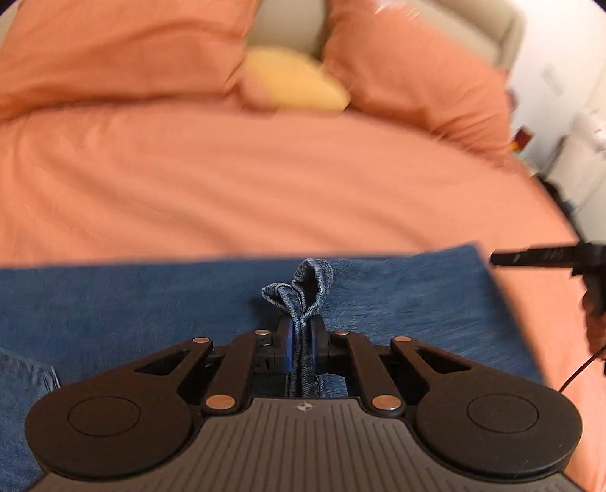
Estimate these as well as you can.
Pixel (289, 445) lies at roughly 4.7 cm from the camera.
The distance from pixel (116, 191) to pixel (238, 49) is 37.2 cm.
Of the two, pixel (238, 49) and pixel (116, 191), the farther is pixel (238, 49).
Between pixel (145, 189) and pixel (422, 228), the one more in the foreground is pixel (145, 189).
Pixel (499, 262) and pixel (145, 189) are 44.1 cm apart.
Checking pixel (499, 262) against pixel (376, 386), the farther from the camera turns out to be pixel (499, 262).
